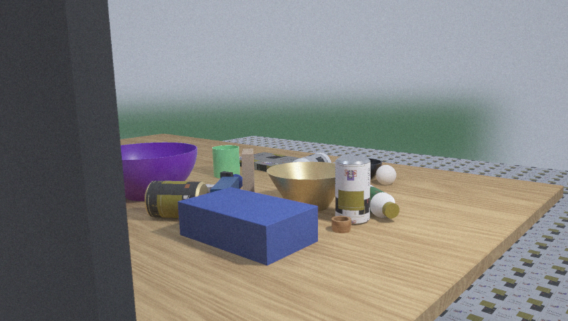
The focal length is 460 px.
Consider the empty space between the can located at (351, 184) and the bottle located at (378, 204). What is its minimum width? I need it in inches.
0.2
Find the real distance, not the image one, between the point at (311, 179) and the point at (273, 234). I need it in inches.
8.6
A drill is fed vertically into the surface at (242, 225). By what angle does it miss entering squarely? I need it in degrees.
90
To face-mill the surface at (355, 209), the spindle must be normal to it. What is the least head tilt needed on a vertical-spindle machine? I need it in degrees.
90
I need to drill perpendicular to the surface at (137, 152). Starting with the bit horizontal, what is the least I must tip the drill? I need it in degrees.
12
